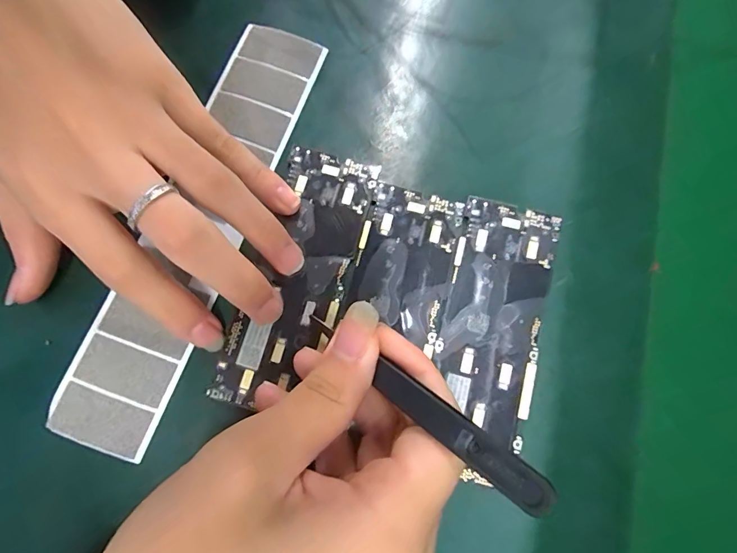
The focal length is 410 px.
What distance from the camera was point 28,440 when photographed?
18.0 cm

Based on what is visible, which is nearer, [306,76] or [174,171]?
[174,171]

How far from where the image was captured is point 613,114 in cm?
22.0

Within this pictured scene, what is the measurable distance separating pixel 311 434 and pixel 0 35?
17.2 cm

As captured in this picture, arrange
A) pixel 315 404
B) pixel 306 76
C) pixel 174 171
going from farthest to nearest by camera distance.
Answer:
pixel 306 76 → pixel 174 171 → pixel 315 404

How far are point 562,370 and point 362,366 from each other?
3.81 inches

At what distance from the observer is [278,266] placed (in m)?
0.18

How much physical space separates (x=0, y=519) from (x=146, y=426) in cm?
7.0

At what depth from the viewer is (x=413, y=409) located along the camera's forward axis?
130 millimetres

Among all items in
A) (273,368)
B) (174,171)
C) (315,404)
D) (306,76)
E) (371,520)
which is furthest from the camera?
(306,76)

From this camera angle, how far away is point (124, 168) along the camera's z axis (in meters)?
0.15

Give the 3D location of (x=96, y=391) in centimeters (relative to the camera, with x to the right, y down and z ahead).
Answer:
(-11.8, 5.0, 17.7)

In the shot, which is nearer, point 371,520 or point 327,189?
point 371,520

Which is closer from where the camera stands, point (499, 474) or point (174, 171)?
point (499, 474)

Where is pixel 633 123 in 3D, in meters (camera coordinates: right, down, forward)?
(0.141, -0.082, 0.217)

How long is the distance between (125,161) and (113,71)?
0.119ft

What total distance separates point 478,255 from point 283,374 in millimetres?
104

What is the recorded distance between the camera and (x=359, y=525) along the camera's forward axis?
102mm

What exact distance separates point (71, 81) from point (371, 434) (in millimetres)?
171

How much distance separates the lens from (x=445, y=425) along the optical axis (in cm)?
12.2

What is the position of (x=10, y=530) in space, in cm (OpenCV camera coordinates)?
(-14.9, 10.6, 16.9)

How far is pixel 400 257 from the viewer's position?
19.1 cm

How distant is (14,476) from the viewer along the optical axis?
0.18 metres
